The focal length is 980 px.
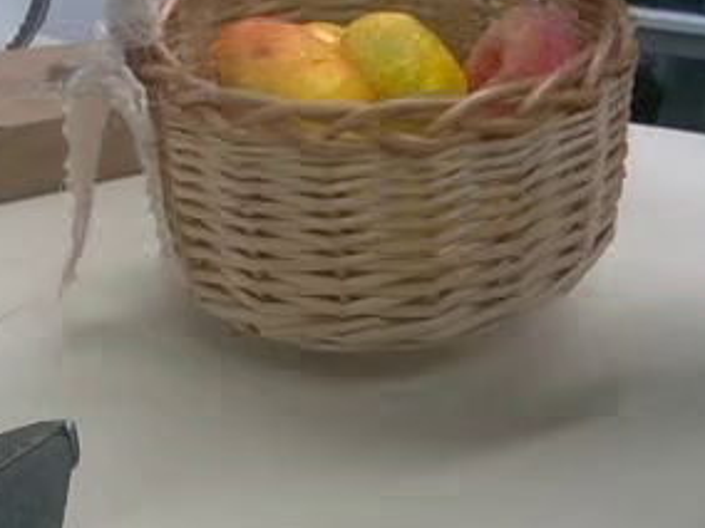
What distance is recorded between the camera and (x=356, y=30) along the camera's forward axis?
1.390 feet

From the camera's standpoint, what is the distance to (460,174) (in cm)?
32.5

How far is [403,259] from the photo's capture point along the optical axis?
13.25 inches

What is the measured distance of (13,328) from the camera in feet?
1.35

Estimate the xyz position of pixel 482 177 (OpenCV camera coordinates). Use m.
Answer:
(0.042, -0.027, 0.329)

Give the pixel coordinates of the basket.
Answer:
(376, 154)

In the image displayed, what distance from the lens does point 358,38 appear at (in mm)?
420

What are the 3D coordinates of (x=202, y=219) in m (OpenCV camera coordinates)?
(-0.054, -0.015, 0.350)

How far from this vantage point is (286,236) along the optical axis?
0.34 meters

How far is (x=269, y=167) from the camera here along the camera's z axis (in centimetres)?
32.4

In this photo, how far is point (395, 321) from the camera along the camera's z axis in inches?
13.68

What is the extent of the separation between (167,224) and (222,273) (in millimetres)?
33

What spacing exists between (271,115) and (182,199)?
0.06 meters

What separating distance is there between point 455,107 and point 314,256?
68mm

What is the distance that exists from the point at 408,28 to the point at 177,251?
0.14 metres
